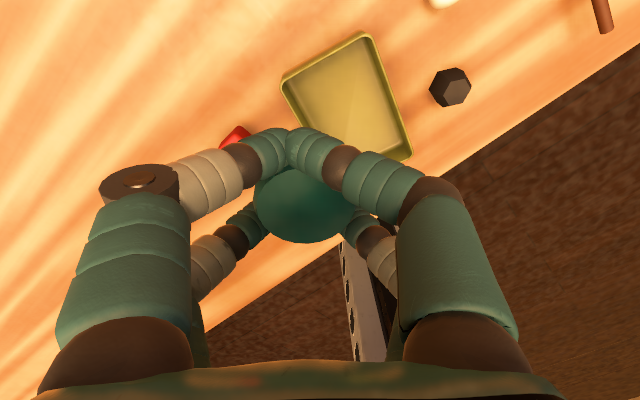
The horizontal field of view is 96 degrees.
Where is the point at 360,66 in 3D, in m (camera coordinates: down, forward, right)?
(-0.129, 0.279, 0.039)

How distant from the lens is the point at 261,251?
420 mm

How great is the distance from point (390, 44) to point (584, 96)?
48.97 inches

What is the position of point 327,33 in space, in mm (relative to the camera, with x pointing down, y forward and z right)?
(-152, 264, 7)

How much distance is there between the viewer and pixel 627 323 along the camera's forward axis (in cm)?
204.3

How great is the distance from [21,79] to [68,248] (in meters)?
0.230

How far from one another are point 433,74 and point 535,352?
110.33 inches

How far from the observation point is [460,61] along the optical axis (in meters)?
0.283

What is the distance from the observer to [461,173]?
1.248 m

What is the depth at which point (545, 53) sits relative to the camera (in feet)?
0.926

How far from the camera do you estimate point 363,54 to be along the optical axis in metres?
0.273

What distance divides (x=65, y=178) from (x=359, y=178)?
398 millimetres

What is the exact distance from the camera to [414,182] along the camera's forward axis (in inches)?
3.17

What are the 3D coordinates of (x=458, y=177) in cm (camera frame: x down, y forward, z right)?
(-9.8, 125.9, 60.3)

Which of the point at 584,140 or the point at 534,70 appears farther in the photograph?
the point at 584,140

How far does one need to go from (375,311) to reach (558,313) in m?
2.015

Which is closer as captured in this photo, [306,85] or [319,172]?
[319,172]

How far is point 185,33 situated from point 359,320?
1.908 feet

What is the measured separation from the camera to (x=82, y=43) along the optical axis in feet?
0.851

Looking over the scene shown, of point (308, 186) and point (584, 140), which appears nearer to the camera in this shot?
point (308, 186)

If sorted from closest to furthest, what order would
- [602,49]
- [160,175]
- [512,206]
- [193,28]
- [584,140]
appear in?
[160,175] → [193,28] → [602,49] → [584,140] → [512,206]

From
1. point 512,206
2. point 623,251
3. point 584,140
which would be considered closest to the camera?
point 584,140

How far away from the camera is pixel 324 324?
1871 millimetres
